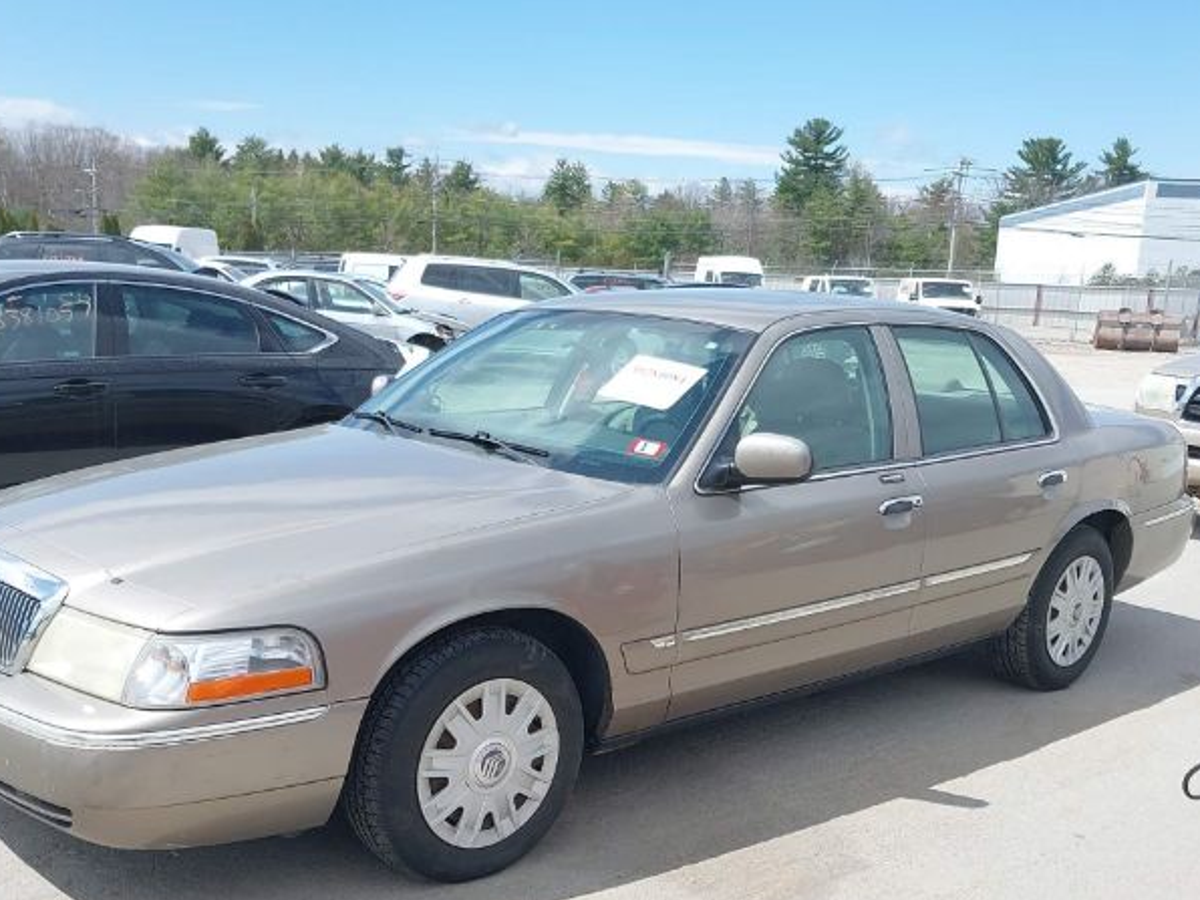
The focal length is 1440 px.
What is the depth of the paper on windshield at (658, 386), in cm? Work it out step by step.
Edge pixels: (594, 398), (707, 372)
Real size ~ 38.5 cm
Size in pixels = sqrt((707 - 594)**2 + (398 - 372)**2) = 116 px
Depth = focal length * real size / size in pixels = 1440 * 38.5 / 116 = 477.9 cm
